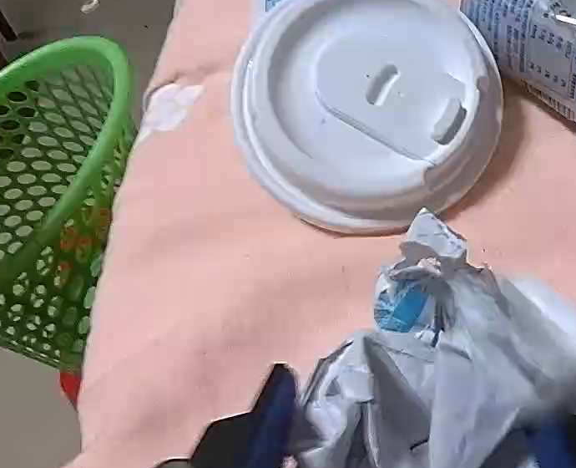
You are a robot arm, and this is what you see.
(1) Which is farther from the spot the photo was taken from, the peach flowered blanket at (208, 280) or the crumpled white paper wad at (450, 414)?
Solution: peach flowered blanket
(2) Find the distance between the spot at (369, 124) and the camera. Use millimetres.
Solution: 155
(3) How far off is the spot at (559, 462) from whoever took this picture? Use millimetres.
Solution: 75
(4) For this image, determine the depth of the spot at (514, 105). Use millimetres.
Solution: 181
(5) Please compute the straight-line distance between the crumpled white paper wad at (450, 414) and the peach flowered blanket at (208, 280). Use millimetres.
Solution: 104
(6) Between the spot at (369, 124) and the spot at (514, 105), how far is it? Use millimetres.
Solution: 69
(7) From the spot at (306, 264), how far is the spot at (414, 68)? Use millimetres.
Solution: 72
